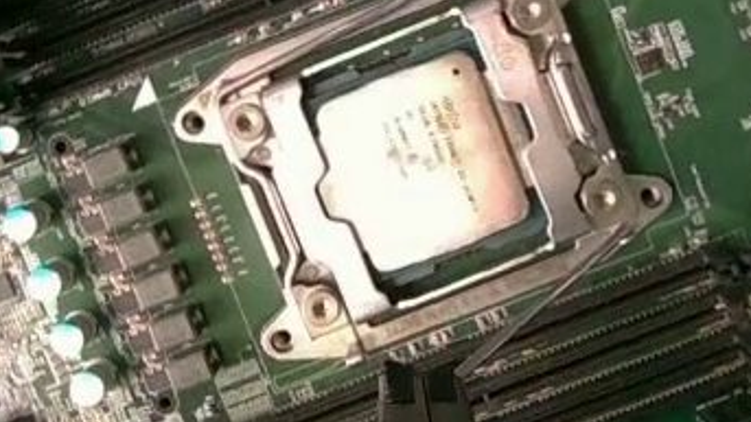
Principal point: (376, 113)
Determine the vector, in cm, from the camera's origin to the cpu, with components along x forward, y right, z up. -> (20.0, 1.0, -1.3)
